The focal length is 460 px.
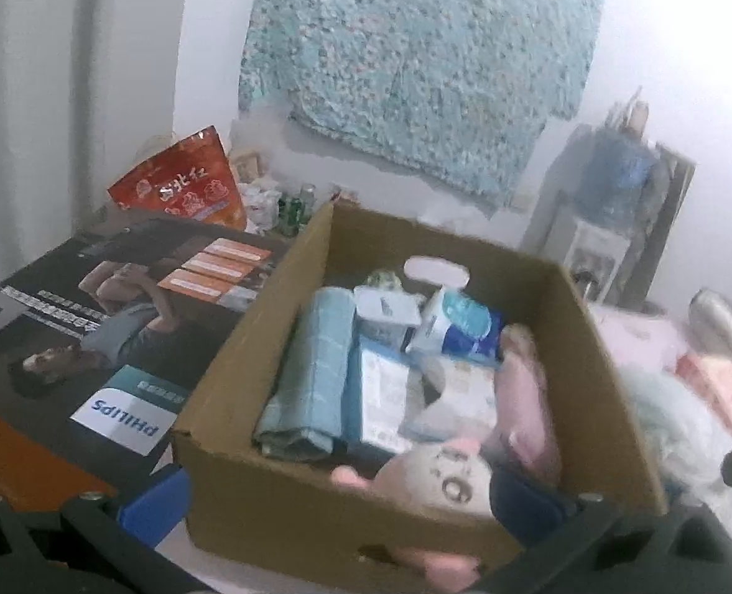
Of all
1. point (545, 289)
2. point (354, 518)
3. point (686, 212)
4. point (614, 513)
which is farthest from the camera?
point (686, 212)

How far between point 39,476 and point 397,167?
5.893 ft

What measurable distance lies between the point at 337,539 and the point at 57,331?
0.453 metres

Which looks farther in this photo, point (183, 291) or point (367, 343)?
point (183, 291)

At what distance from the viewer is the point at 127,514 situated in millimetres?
80

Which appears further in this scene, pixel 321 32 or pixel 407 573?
pixel 321 32

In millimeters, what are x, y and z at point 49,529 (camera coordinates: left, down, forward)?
(63, 45, 66)

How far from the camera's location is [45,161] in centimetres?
113.6

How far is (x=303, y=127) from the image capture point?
188.6cm

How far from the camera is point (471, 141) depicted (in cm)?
181.6

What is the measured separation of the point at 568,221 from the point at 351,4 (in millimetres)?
1263

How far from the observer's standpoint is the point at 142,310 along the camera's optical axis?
21.55 inches

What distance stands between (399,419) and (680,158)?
6.109 ft

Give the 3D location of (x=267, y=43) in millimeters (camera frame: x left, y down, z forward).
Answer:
(405, -1113, 1741)

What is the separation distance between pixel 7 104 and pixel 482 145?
171.9 centimetres

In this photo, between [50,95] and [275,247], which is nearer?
[275,247]

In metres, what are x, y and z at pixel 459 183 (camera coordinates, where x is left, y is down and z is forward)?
(-0.403, -0.493, 1.909)

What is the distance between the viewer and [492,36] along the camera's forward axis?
1.600 metres

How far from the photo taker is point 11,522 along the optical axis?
6.0 cm

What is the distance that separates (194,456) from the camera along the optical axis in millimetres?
211

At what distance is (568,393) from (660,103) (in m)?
1.826

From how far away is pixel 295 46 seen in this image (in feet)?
5.630

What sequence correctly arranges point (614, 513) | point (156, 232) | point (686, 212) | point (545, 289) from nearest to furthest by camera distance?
point (614, 513) → point (545, 289) → point (156, 232) → point (686, 212)
